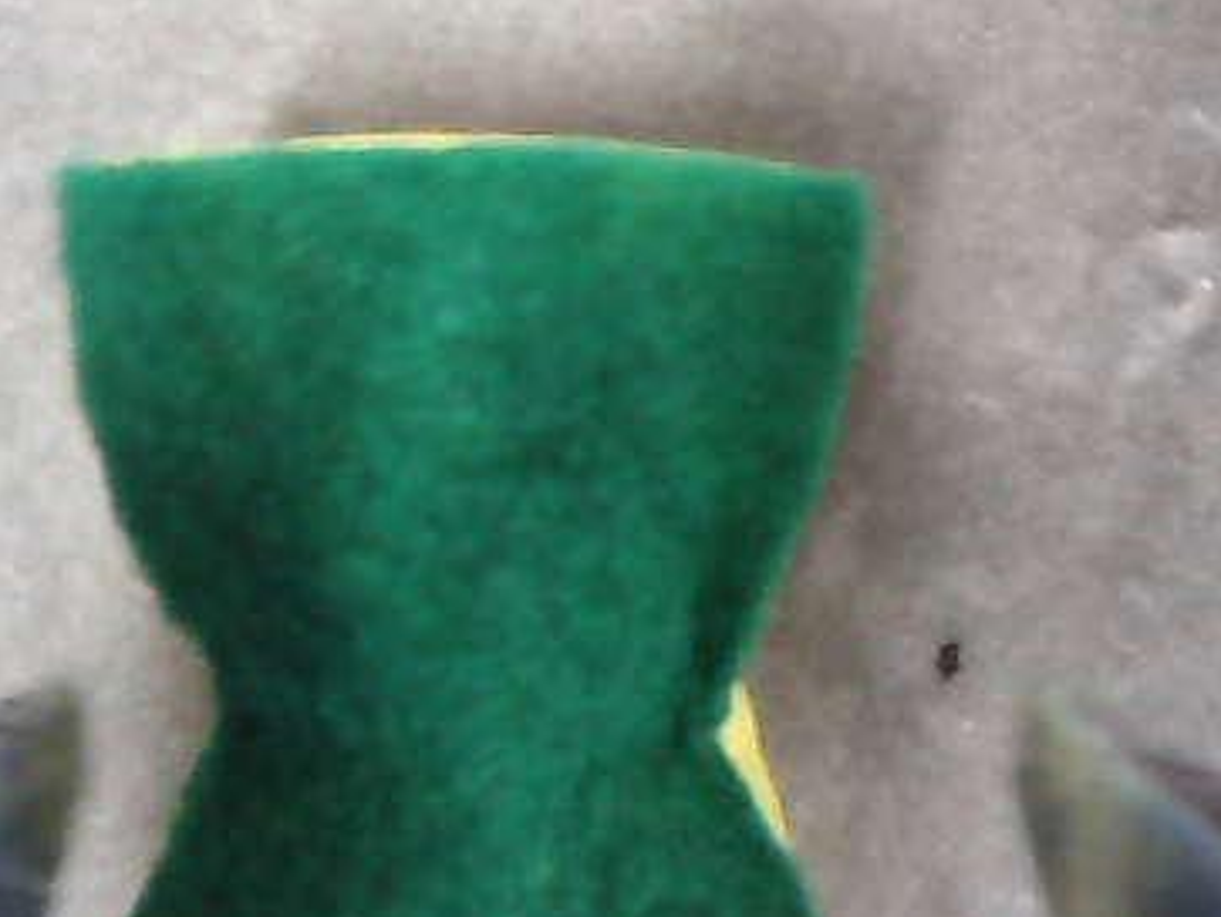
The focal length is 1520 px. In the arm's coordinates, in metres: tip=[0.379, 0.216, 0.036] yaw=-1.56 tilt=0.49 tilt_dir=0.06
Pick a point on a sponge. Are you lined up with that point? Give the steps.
Sponge: at (463, 416)
Spot straight below the gripper: (551, 714)
Error right in the picture ≈ -0.008 m
Error up in the picture ≈ 0.024 m
Picture right, in the arm's axes = (cos(yaw), sin(yaw)) = (cos(-1.56), sin(-1.56)) = (0.011, -1.000)
Picture up, in the arm's axes = (-sin(yaw), cos(yaw)) = (1.000, 0.011)
Move = error right × picture right + error up × picture up = -0.008 × (0.011, -1.000) + 0.024 × (1.000, 0.011) = (0.024, 0.008) m
Target = tip + move = (0.379, 0.216) + (0.024, 0.008) = (0.403, 0.224) m
Distance to move = √(0.024² + 0.008²) = 0.025 m
Lined up (within 0.02 m)? 0.025 ≥ 0.02, so no
